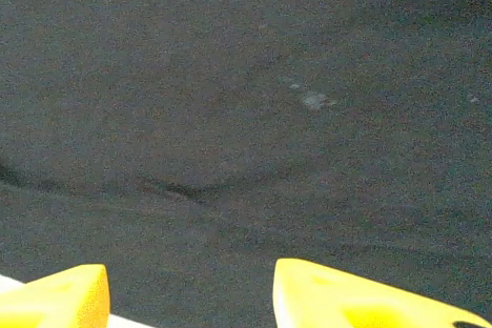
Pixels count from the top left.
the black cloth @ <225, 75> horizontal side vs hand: right
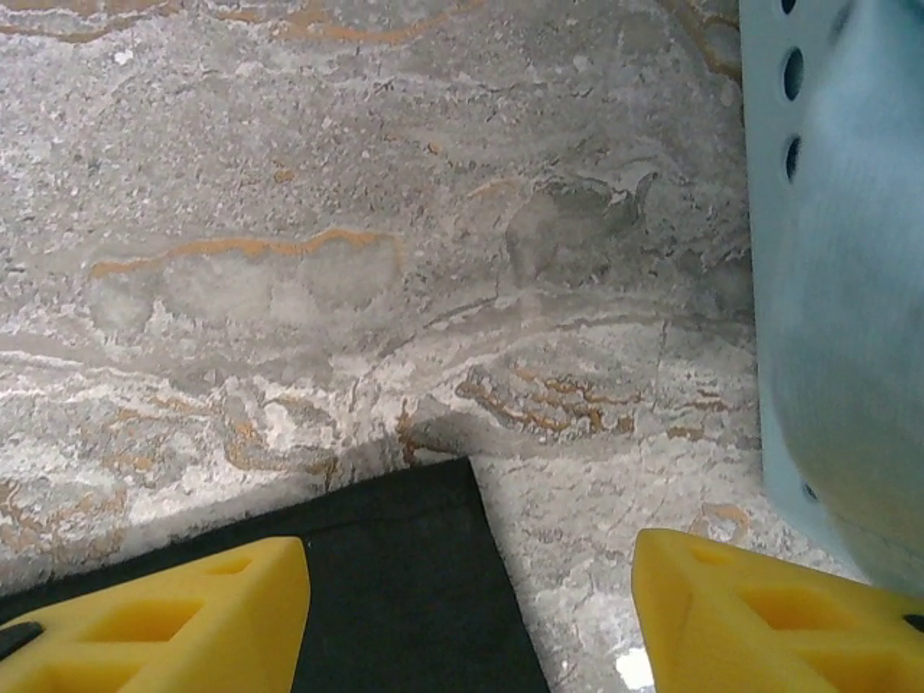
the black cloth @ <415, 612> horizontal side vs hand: left
